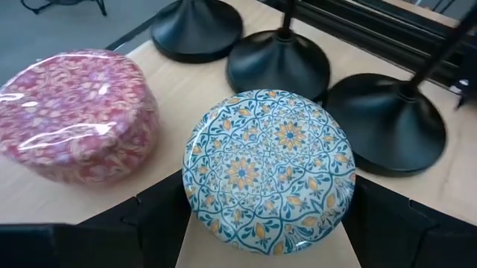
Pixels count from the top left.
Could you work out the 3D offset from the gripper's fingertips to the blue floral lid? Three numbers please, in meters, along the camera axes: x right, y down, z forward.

(0.001, -0.008, -0.024)

